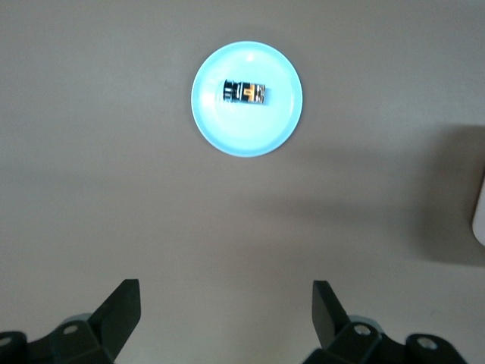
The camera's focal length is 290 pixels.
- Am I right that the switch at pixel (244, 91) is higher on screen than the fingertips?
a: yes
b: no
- a
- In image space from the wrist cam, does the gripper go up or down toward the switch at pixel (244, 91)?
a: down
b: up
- b
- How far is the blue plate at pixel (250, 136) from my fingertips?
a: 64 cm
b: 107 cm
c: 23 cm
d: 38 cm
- d
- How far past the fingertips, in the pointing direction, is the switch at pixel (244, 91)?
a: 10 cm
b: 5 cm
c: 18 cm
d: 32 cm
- d
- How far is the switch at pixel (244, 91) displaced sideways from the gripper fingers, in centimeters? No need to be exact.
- Right 1 cm
